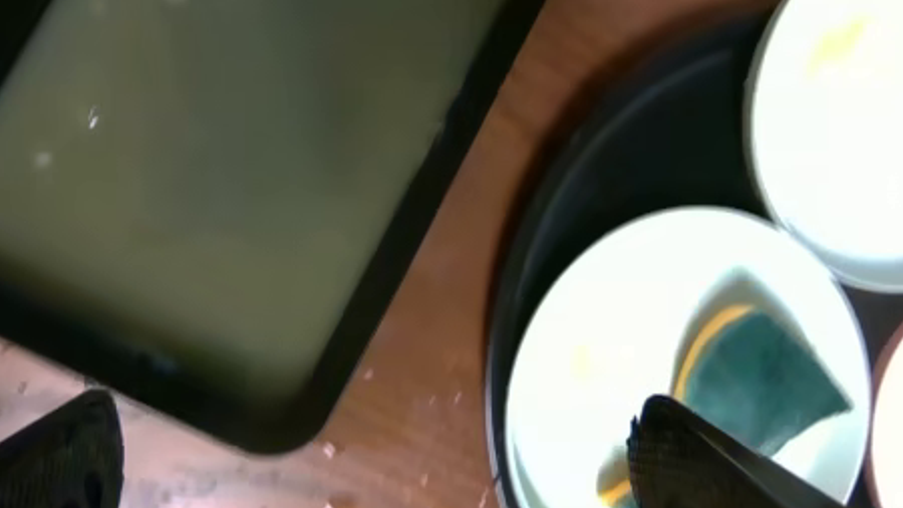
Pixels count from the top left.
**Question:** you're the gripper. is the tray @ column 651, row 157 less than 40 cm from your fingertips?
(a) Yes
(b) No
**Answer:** (a) Yes

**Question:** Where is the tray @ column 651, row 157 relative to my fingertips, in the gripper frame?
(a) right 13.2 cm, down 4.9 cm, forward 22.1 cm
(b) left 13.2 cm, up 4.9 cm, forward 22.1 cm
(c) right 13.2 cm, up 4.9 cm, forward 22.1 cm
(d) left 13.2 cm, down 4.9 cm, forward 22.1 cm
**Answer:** (a) right 13.2 cm, down 4.9 cm, forward 22.1 cm

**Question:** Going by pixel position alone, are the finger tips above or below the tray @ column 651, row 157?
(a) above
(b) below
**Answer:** (b) below

